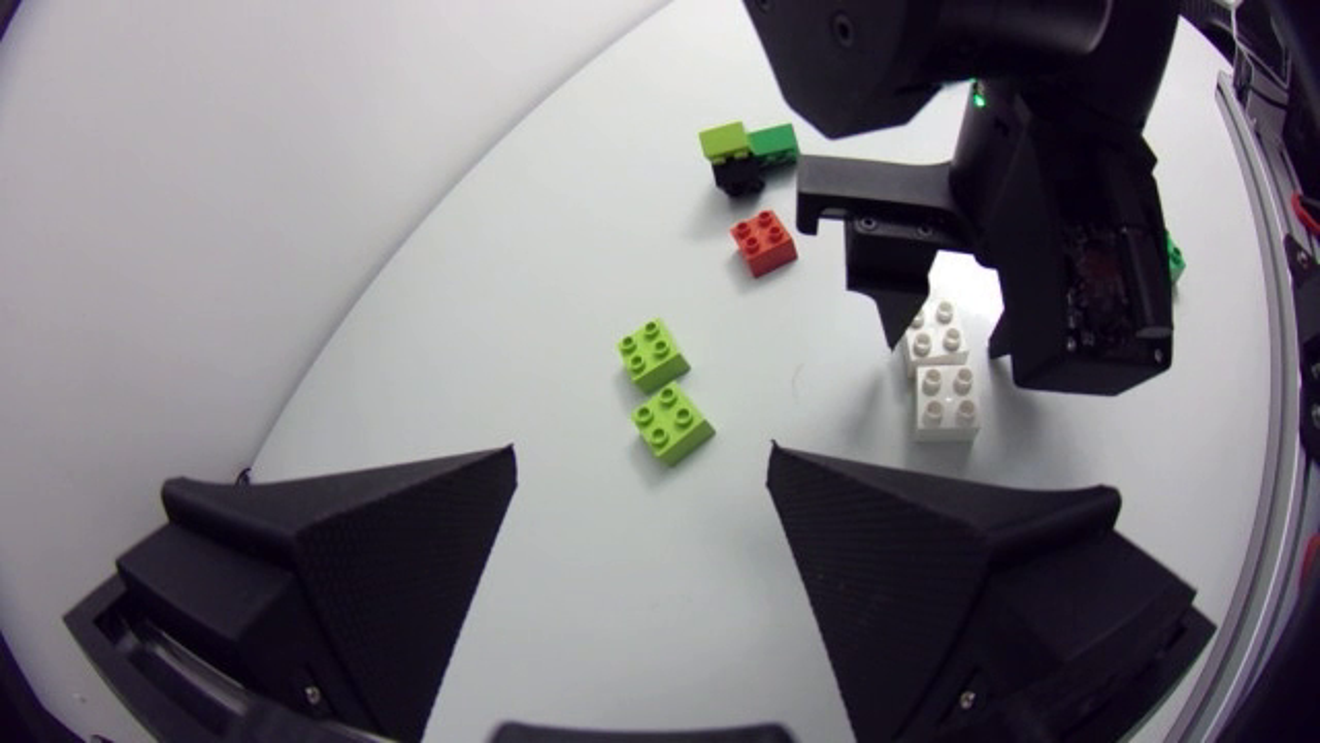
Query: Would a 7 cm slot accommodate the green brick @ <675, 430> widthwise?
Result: Yes.
